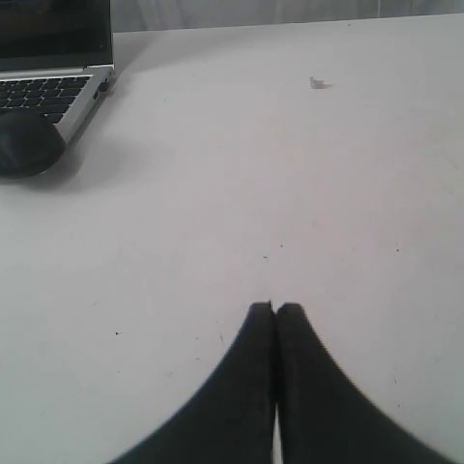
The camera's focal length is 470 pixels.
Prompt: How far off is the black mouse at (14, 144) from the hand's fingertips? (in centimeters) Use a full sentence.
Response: The straight-line distance between the gripper tips and the black mouse at (14, 144) is 33.1 cm.

